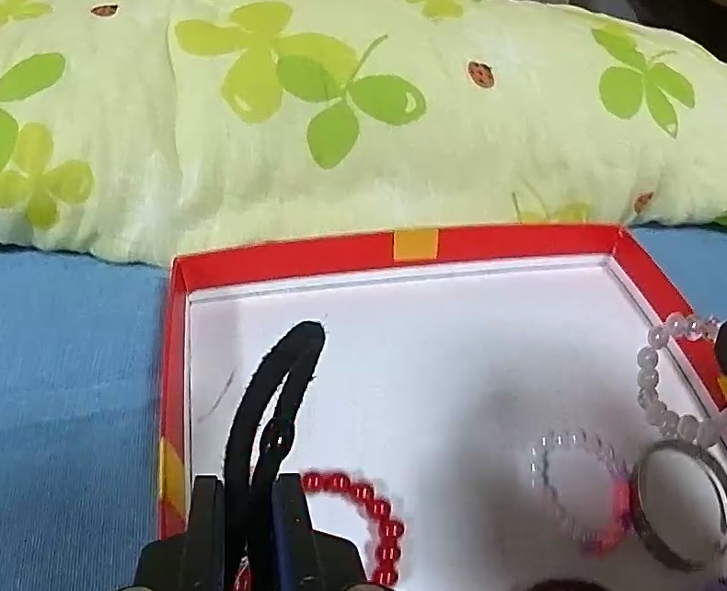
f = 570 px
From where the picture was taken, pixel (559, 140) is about 0.34 metres away.
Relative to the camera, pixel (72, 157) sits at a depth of 0.28 metres.
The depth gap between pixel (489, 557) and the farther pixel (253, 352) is 0.07 metres.
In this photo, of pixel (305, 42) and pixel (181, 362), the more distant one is pixel (305, 42).
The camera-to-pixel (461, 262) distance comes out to 0.31 metres.
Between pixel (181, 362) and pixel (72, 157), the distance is 0.14 metres.
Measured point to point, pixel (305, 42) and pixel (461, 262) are 0.16 metres apart.
